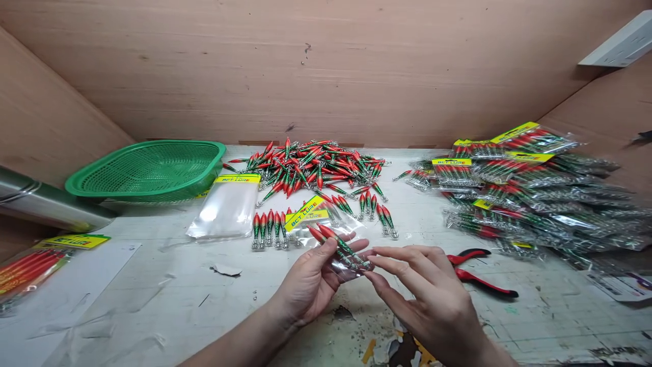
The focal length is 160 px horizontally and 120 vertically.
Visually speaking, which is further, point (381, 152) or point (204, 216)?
point (381, 152)

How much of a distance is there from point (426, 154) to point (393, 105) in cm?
28.3

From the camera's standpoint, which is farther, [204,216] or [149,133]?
[149,133]

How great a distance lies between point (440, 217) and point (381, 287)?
1.014ft

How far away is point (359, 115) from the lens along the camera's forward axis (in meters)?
0.436

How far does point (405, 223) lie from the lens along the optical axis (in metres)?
0.370

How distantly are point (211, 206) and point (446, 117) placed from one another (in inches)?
26.50

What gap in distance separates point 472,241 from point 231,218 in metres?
0.529

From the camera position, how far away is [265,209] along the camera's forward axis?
0.385 metres

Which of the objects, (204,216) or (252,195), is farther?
(252,195)

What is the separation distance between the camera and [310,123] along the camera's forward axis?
447 millimetres

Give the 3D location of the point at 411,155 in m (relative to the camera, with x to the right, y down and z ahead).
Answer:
(0.333, -0.137, 0.585)

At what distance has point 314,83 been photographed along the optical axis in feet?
1.171

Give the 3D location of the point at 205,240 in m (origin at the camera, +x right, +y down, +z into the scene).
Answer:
(-0.231, 0.150, 0.319)

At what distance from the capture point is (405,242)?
1.099 feet

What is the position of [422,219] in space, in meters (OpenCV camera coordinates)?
(0.243, 0.112, 0.381)

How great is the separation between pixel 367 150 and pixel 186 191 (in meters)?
0.534

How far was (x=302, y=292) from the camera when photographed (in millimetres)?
180

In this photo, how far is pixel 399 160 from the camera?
57.3cm

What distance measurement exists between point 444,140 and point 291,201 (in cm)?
55.1

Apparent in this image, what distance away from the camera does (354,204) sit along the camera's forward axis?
15.89 inches
